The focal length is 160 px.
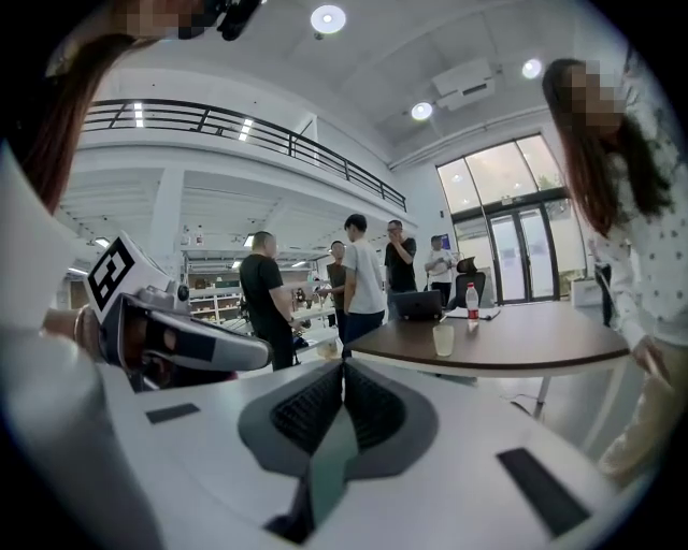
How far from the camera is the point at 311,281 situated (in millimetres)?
2374

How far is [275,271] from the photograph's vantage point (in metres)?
1.171

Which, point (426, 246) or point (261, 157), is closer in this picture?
point (261, 157)

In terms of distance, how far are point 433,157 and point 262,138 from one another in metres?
4.576

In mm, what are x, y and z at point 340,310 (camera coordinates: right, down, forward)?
(-73, 392, 1980)

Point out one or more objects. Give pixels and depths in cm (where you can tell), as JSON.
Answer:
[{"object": "translucent cup", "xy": [444, 341], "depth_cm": 51.7}, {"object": "bottle", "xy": [471, 302], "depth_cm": 72.6}, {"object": "brown-topped table", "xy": [538, 335]}, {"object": "laptop", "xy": [417, 305], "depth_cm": 102.6}]

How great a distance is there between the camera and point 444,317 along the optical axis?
3.148 feet

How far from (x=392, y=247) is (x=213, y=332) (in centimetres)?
166.8

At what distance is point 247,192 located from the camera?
176.1 centimetres

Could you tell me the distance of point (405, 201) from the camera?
4.566 m

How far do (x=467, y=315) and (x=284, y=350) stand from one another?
1349mm

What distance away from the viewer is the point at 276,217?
2.609m

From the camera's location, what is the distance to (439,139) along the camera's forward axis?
3.313m

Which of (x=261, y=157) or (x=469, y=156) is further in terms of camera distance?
(x=469, y=156)

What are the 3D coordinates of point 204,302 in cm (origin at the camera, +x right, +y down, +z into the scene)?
(-483.2, 78.8, 449.9)

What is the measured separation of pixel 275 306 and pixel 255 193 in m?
1.631

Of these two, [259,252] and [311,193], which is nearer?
[259,252]

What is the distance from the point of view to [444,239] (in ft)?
12.876
